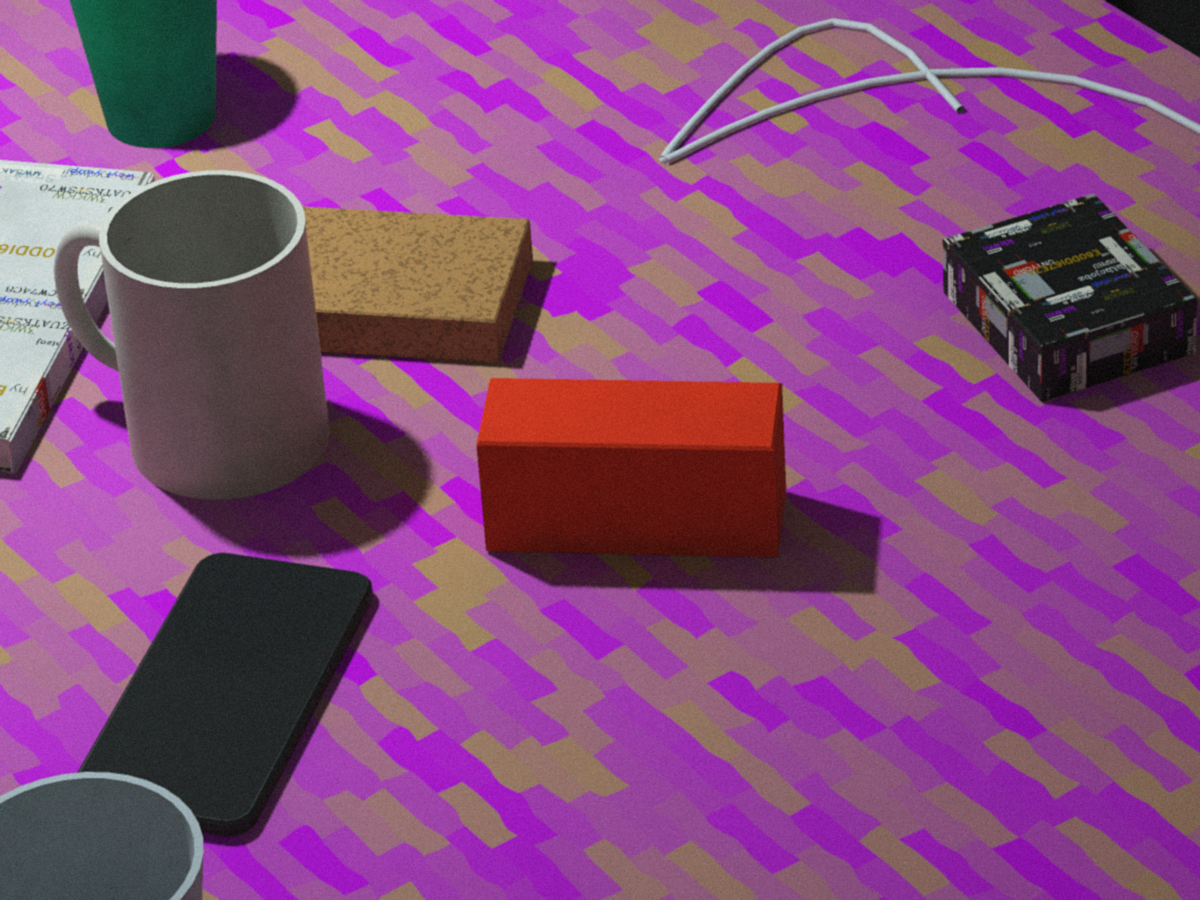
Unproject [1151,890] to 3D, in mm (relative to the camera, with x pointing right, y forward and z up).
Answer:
(198, 1606, -158)

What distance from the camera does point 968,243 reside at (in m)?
1.88

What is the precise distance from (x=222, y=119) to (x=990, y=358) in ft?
1.30

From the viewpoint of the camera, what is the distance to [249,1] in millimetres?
2125

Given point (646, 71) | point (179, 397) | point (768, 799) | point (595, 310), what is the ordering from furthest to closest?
point (646, 71)
point (595, 310)
point (179, 397)
point (768, 799)

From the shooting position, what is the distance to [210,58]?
201.7 centimetres

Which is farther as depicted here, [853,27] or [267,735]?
[853,27]

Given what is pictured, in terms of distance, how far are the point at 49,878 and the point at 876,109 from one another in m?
0.64

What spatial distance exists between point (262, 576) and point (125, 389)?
107 mm

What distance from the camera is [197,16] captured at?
1.99m

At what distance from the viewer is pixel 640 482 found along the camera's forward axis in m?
1.75

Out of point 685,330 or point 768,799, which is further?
point 685,330

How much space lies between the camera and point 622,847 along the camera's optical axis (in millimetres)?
1640

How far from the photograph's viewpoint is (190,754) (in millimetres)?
1683

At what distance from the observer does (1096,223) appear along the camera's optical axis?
6.198 ft

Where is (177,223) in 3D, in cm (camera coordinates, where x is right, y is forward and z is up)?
(-17.2, 182.9, 9.2)

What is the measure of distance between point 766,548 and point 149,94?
41.1cm
